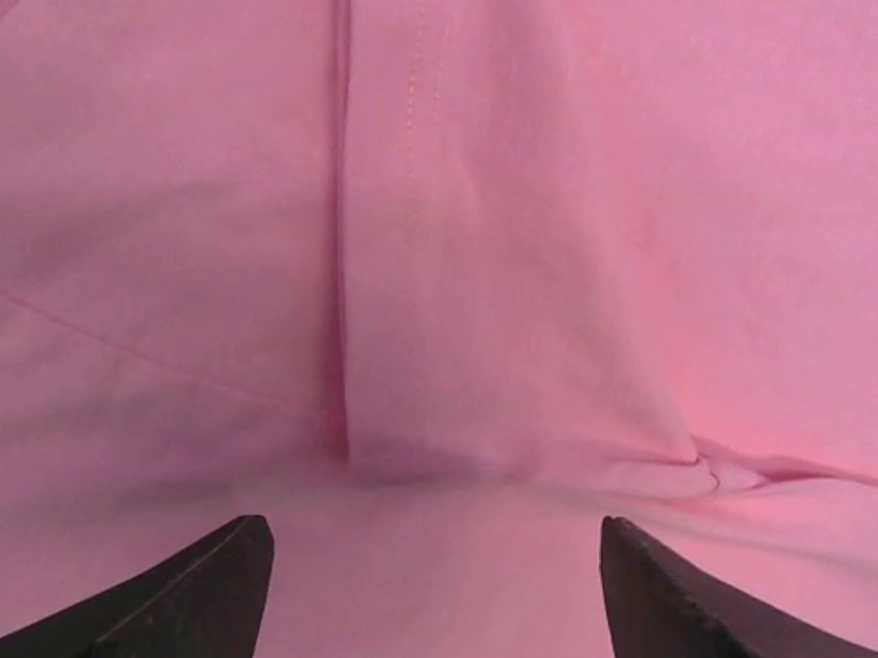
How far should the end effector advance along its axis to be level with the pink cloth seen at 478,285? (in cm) 6.0
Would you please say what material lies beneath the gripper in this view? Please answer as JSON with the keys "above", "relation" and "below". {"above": "gripper", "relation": "over", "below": "cloth"}
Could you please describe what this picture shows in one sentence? A close-up view of pink fabric with folds and a line of stitching, with two dark pointed gripper fingers visible at the bottom edge.
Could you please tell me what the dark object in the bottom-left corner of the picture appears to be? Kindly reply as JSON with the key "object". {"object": "gripper finger"}
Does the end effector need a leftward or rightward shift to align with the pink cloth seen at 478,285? right
